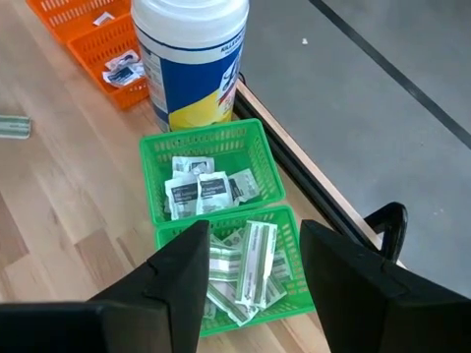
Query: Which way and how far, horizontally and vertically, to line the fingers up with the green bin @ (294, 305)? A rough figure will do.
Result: Right 6cm / down 18cm
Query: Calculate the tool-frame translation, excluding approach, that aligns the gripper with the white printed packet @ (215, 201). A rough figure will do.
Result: Left 3cm / down 11cm
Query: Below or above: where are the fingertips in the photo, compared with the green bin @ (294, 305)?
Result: Above
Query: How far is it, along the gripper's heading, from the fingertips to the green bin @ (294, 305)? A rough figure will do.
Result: 16cm
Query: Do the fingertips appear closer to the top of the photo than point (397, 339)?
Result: Yes
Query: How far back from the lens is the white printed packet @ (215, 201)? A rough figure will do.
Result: 39cm
